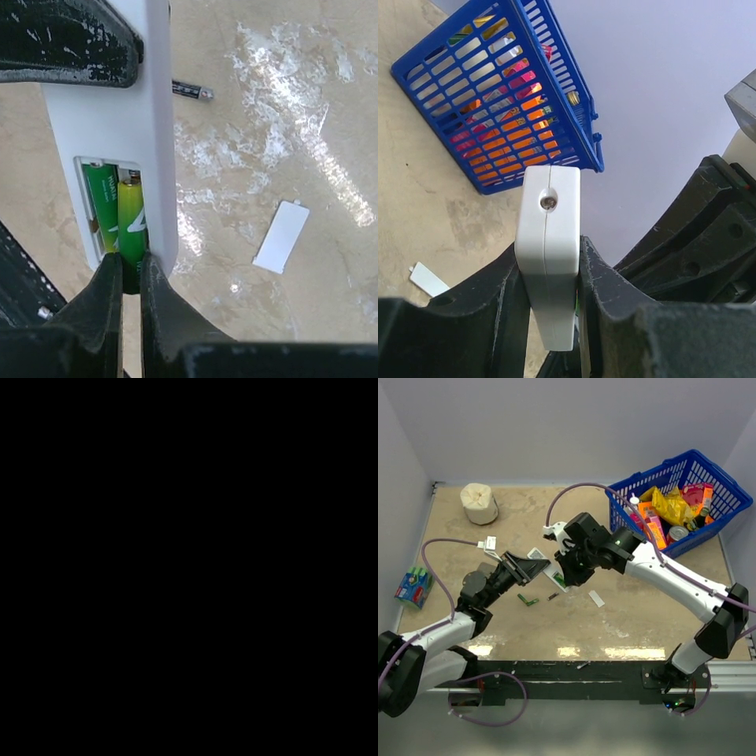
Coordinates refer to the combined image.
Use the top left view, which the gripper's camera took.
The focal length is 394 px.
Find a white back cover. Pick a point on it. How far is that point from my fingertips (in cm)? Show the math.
Where the fingertips would meet: at (132, 261), depth ~ 14.9 cm
White back cover: at (280, 236), depth ~ 32.6 cm
Forward = object depth - fingertip depth = 32.6 - 14.9 = 17.7 cm
Right of the fingertips ~ 12.1 cm
Down from the fingertips ~ 0.1 cm
Straight-line distance = sqrt(forward**2 + right**2 + down**2) = sqrt(17.7**2 + 12.1**2 + 0.1**2) = 21.4 cm
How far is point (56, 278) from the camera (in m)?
0.381
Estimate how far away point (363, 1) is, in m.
0.270
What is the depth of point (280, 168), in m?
0.312
